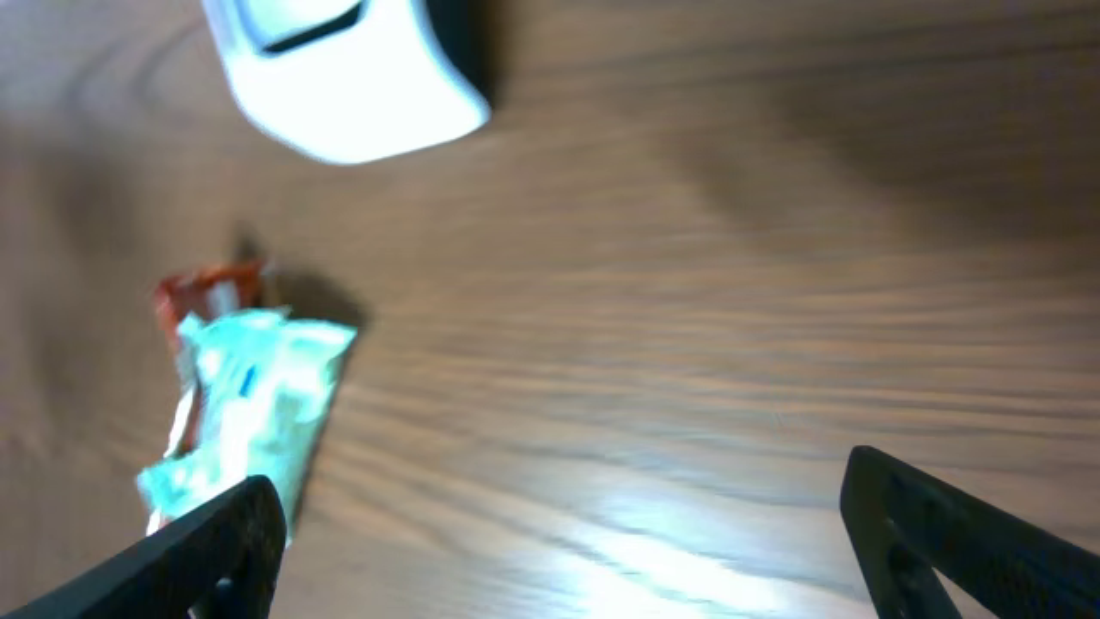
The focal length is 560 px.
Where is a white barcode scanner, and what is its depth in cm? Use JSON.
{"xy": [353, 71], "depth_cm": 20.4}
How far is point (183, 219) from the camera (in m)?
0.336
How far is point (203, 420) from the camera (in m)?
0.260
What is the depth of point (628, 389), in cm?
21.6
